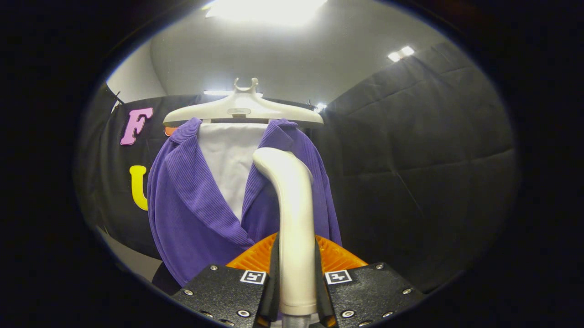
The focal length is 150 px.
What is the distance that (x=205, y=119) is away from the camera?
0.25 metres

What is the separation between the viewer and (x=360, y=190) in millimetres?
676

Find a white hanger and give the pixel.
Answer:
(244, 107)

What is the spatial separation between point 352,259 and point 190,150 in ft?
0.88

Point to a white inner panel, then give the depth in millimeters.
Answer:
(227, 160), 238 millimeters

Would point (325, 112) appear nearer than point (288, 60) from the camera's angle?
Yes

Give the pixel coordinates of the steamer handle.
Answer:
(294, 218)

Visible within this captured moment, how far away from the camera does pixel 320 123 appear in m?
0.35

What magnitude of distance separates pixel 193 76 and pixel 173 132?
227.9cm

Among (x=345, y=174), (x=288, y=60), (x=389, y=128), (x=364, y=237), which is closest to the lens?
(x=389, y=128)

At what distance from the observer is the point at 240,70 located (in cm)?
154.4

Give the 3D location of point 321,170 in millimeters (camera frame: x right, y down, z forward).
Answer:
(49, 0, 287)

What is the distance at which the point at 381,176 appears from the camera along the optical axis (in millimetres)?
576

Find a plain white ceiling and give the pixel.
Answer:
(283,54)

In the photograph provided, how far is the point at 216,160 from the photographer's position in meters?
0.23

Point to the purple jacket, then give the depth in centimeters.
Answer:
(191, 213), 19.0 centimeters

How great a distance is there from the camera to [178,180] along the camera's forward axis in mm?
178

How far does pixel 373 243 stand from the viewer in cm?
54.0

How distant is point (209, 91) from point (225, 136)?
256.6 centimetres

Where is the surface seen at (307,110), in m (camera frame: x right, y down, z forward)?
(0.029, -0.166, 0.340)

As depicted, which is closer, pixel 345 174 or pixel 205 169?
pixel 205 169

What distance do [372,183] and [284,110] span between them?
1.743 ft
